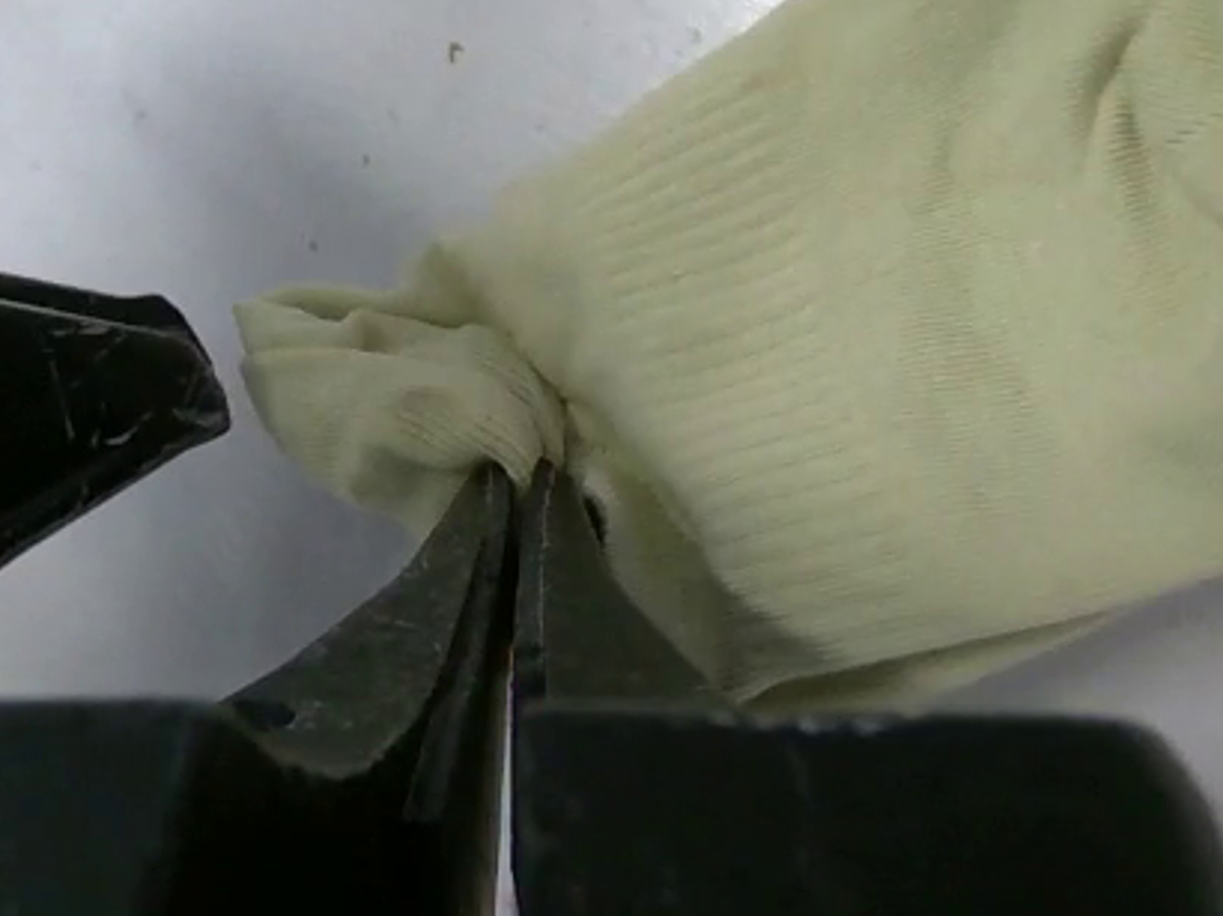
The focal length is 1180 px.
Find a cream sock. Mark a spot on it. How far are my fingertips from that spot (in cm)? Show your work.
Where the fingertips would meet: at (525, 501), depth ≈ 14.9 cm
Cream sock: at (991, 216), depth ≈ 12.2 cm
Ahead = object depth - fingertip depth = 12.2 - 14.9 = -2.7 cm
Right of the fingertips ≈ 5.0 cm
Down from the fingertips ≈ -3.3 cm
Distance = sqrt(ahead^2 + right^2 + down^2) = sqrt((-2.7)^2 + 5.0^2 + (-3.3)^2) = 6.6 cm
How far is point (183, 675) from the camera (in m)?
0.21
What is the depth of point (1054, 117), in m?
0.12
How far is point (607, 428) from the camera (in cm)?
14.8
